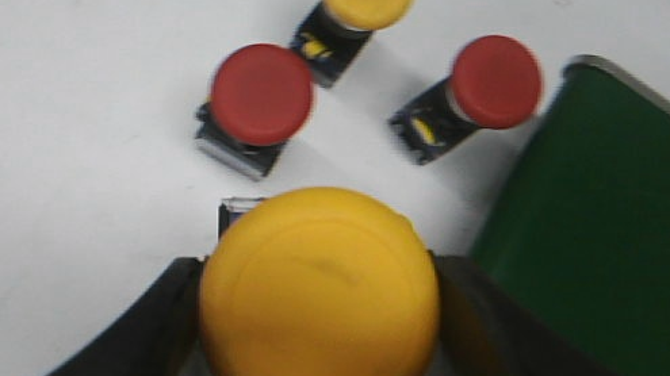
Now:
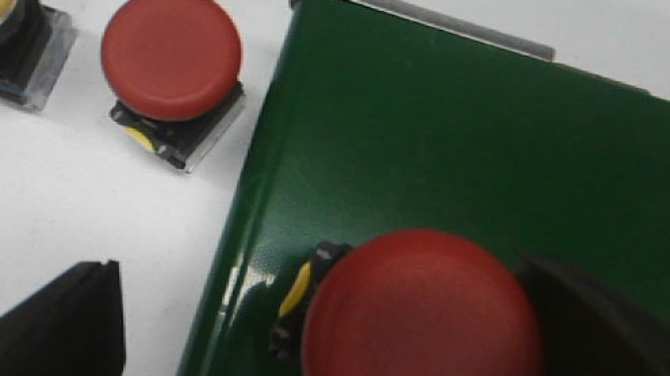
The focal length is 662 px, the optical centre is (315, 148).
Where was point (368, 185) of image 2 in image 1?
[603, 213]
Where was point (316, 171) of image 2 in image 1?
[571, 192]
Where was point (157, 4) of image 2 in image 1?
[500, 48]
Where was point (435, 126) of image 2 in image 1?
[655, 187]
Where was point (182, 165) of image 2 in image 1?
[432, 159]
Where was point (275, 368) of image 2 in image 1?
hidden
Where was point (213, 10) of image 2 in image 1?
[531, 62]
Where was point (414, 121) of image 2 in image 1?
[642, 179]
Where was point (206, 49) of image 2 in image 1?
[522, 88]
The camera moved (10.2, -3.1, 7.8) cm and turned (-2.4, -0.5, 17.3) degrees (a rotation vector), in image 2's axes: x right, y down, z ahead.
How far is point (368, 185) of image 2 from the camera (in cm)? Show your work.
Same point in image 1: (603, 213)
Lens distortion: small
Corrected for the turn = (603, 213) rotated by (2.4, 0.5, -17.3) degrees = (612, 96)
Shift in x = 612 - 368 = 244 px
Pixels from centre = 612 - 315 = 297 px
Depth = (focal length × move right - pixels from centre × move ahead) / shift = (662 × 10.2 - 297 × 7.8) / 244 = (6752.4 - 2316.6) / 244 = 4435.8 / 244 = 18.2 cm
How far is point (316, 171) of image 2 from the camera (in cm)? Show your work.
Same point in image 1: (571, 192)
Lens distortion: small
Corrected for the turn = (571, 192) rotated by (2.4, 0.5, -17.3) degrees = (575, 85)
Shift in x = 575 - 316 = 259 px
Pixels from centre = 575 - 315 = 260 px
Depth = (focal length × move right - pixels from centre × move ahead) / shift = (662 × 10.2 - 260 × 7.8) / 259 = (6752.4 - 2028) / 259 = 4724.4 / 259 = 18.2 cm
